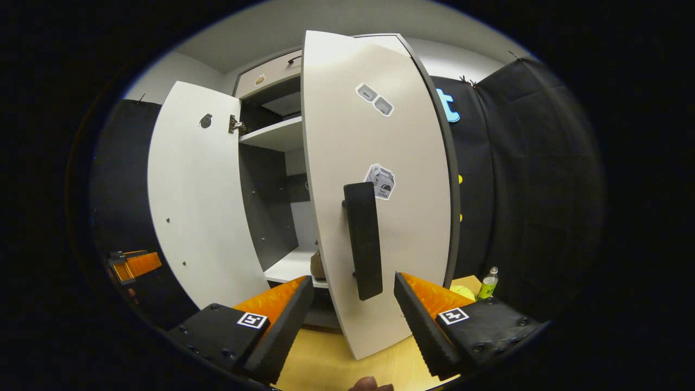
In this photo, of pixel [281, 101] and pixel [494, 155], the more distant one is pixel [494, 155].
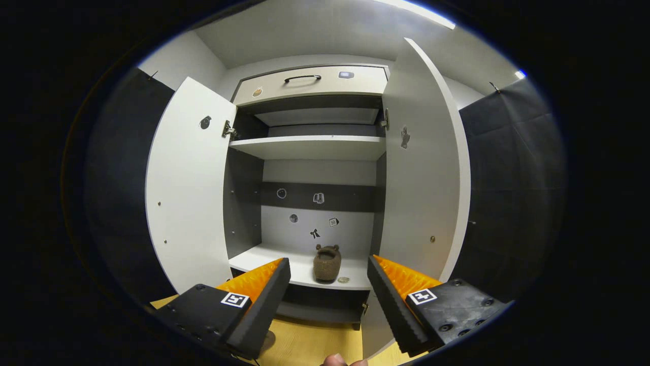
In this photo, of pixel [377, 203] and pixel [422, 209], the more distant one is pixel [377, 203].
